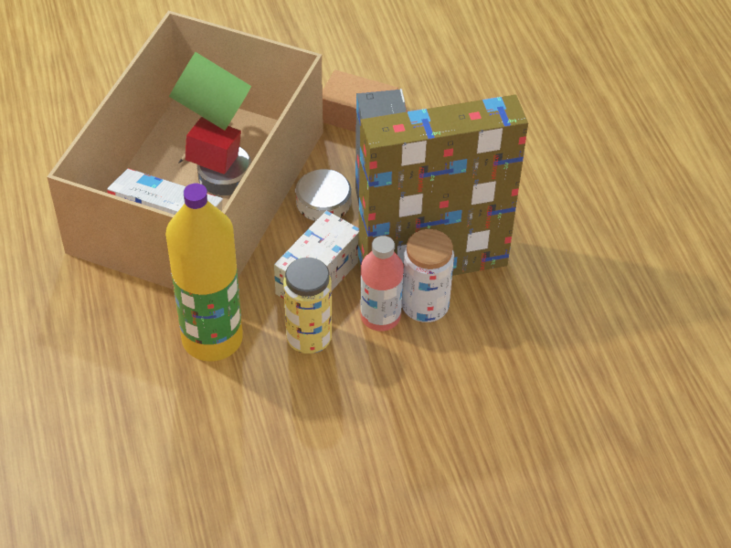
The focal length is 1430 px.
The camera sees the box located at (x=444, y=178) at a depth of 1.95 m.
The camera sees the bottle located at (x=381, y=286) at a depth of 1.98 m.
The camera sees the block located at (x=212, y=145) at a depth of 2.16 m.
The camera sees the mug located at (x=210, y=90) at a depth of 2.12 m.
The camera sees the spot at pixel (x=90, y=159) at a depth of 2.12 m.
